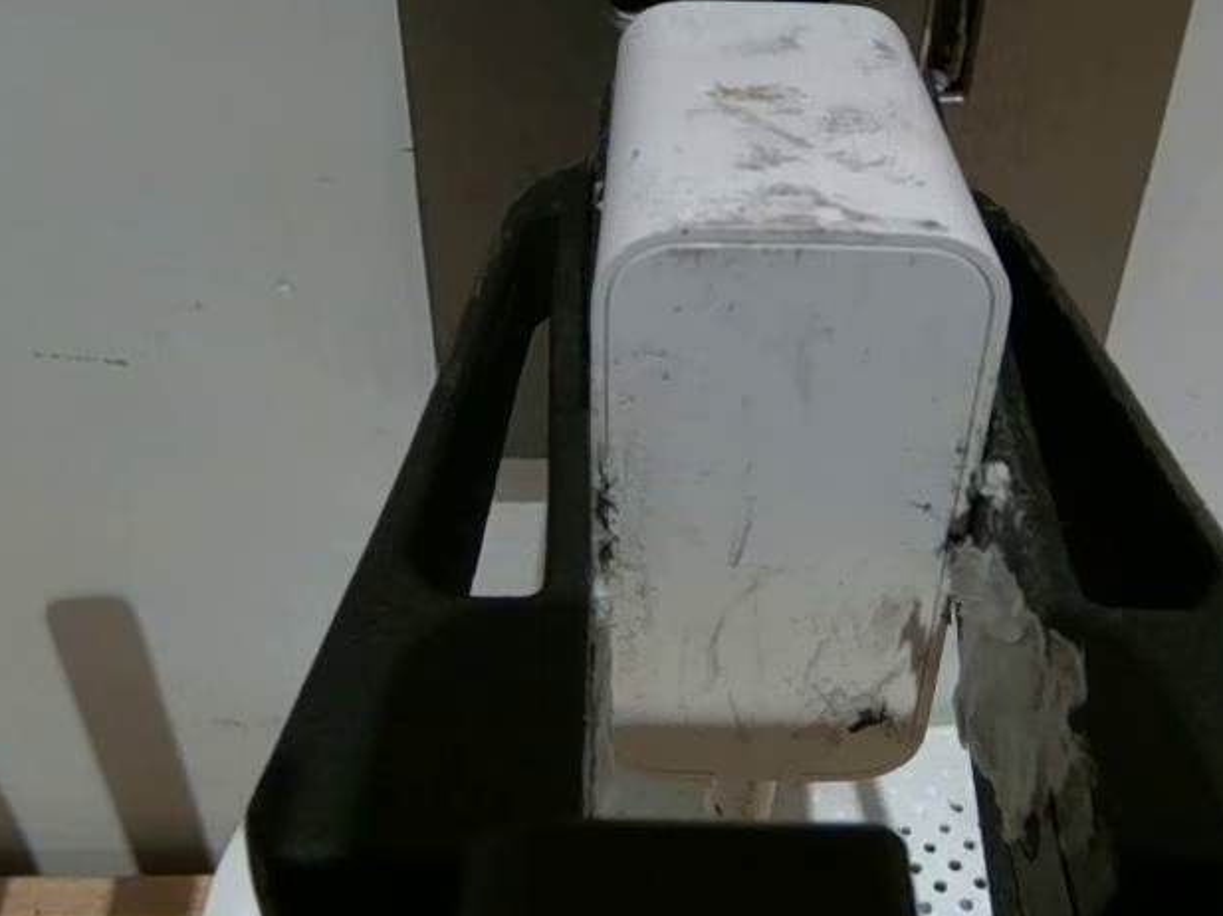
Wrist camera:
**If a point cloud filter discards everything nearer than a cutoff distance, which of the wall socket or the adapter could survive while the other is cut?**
The wall socket

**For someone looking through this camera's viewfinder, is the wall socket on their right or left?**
Right

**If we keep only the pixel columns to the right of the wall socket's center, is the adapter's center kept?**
No

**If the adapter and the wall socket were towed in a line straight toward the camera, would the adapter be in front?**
Yes

